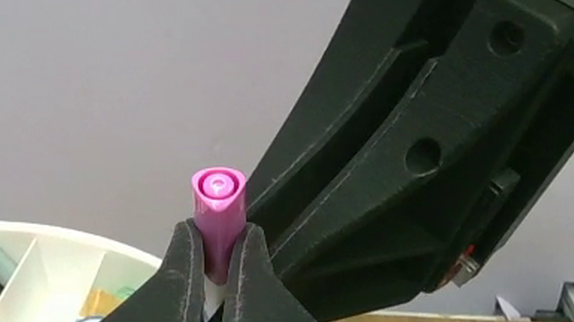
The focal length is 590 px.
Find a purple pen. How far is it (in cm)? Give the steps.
Pixel: (218, 187)
Opposite edges: (197, 225), (245, 225)
Apparent span = 245 - 197 = 48 px
Actual span: about 1.1 cm
Distance from the camera = focal length * actual span / apparent span = 590 * 1.1 / 48 = 13.5 cm
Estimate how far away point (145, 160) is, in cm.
65.6
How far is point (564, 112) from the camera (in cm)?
15.1
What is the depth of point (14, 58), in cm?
59.7
